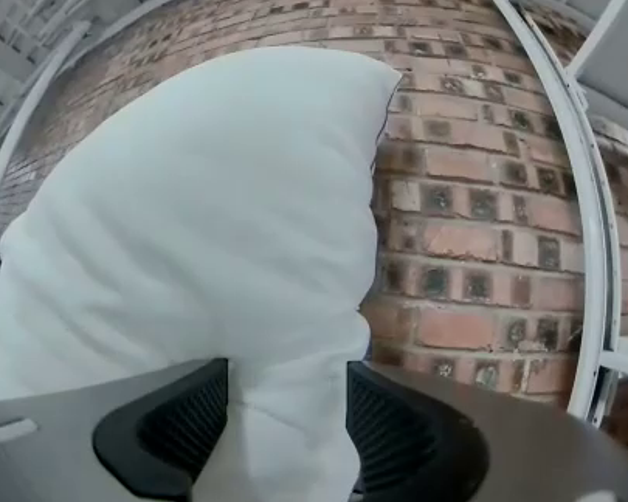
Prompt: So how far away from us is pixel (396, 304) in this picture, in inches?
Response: 12.4 inches

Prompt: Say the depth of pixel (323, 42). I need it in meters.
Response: 0.442 meters

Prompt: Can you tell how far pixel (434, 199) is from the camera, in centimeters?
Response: 33.5 centimeters

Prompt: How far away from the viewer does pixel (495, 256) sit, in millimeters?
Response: 305 millimeters

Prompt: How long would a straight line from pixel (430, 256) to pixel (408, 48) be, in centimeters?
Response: 45.1 centimeters

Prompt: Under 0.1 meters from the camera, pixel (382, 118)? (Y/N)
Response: N

